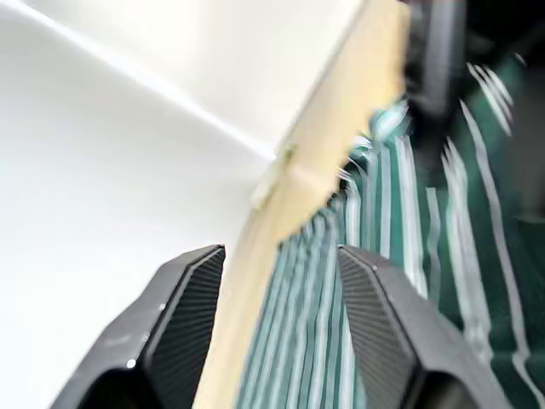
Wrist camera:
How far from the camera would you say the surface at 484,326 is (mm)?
Its depth is about 126 mm.
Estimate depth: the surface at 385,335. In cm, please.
Roughly 6.2 cm.
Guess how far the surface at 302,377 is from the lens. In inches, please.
Somewhere near 9.3 in.
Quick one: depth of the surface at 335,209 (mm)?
315 mm.
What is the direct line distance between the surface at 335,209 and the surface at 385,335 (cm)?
Estimated: 26.1 cm.
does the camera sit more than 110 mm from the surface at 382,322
no
